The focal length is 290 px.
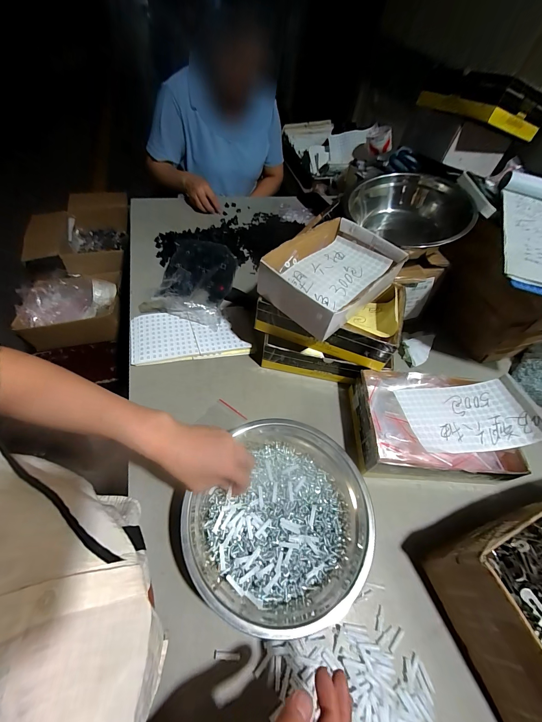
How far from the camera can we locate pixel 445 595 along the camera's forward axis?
37.3 centimetres

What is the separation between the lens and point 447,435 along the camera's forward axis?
46.9cm

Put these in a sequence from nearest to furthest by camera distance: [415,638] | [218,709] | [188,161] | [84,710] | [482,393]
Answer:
1. [84,710]
2. [218,709]
3. [415,638]
4. [482,393]
5. [188,161]

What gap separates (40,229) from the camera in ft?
3.56

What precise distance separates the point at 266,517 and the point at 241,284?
0.54 metres

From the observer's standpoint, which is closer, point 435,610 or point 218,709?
point 218,709

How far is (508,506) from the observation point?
48.0 centimetres

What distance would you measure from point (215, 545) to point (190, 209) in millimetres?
920

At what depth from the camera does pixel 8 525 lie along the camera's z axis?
0.19 m

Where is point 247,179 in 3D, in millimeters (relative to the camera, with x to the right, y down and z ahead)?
(-90, -703, 1119)

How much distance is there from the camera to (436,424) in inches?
18.89

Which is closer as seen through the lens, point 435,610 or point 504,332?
point 435,610

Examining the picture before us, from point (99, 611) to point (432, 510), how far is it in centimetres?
46.7

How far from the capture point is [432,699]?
1.120 feet

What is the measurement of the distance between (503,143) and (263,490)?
36.54 inches

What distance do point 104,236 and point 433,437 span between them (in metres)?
1.39

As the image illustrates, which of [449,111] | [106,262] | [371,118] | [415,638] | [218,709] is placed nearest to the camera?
[218,709]

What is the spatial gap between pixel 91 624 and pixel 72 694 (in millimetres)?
37

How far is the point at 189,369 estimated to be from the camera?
57.8 cm

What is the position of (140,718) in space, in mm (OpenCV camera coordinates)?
(-122, 335, 271)

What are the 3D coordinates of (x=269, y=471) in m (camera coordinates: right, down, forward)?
(-0.003, 0.178, 0.465)

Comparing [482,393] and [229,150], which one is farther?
[229,150]

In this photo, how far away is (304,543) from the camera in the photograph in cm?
40.6
